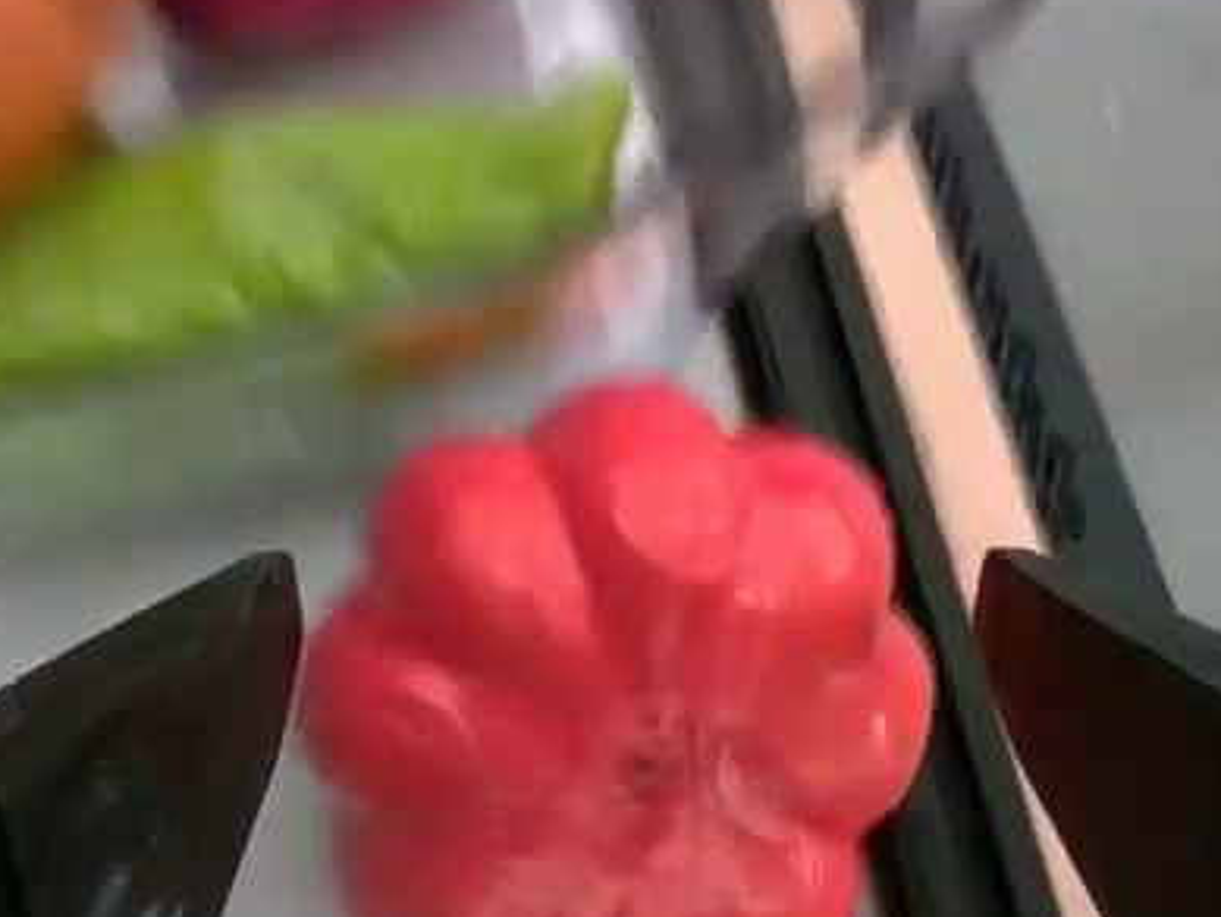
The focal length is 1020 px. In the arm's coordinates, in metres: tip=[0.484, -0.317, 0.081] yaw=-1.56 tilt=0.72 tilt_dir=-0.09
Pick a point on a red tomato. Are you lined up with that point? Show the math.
Red tomato: at (623, 679)
Spot straight below the gripper: (642, 601)
Offset right in the image ≈ -0.003 m
Offset up in the image ≈ -0.009 m
Image right, in the arm's axes = (cos(yaw), sin(yaw)) = (cos(-1.56), sin(-1.56)) = (0.011, -1.000)
Image up, in the arm's axes = (-sin(yaw), cos(yaw)) = (1.000, 0.011)
Move = offset right · image right + offset up · image up = -0.003 · (0.011, -1.000) + (-0.009) · (1.000, 0.011) = (-0.009, 0.003) m
Target = tip + move = (0.484, -0.317) + (-0.009, 0.003) = (0.475, -0.314) m
Distance to move = √((-0.009)² + 0.003²) = 0.009 m
Lined up (within 0.02 m)? 0.009 < 0.02, so yes
